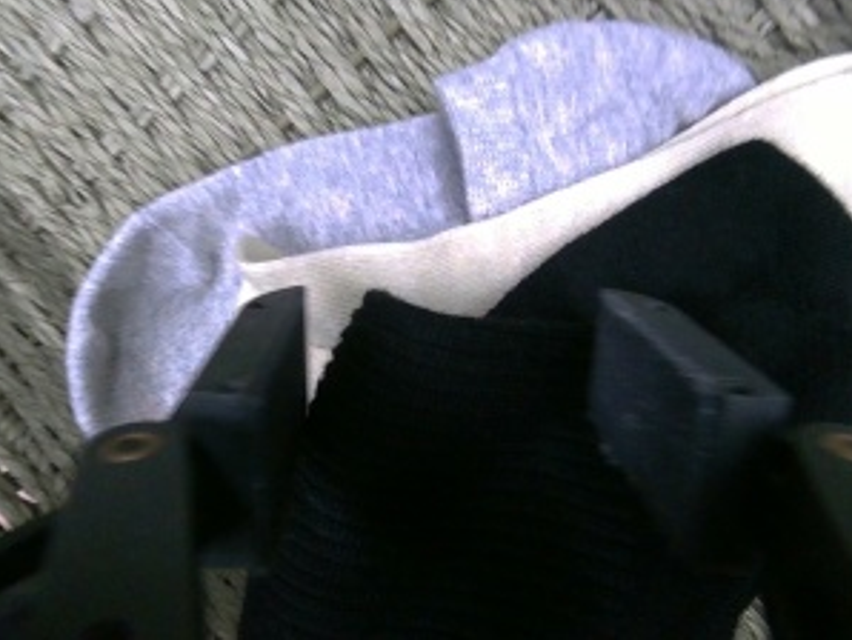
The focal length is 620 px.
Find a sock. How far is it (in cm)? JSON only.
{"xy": [587, 90], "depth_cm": 12.0}
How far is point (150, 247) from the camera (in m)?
0.124
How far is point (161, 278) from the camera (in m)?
0.130
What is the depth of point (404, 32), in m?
0.135
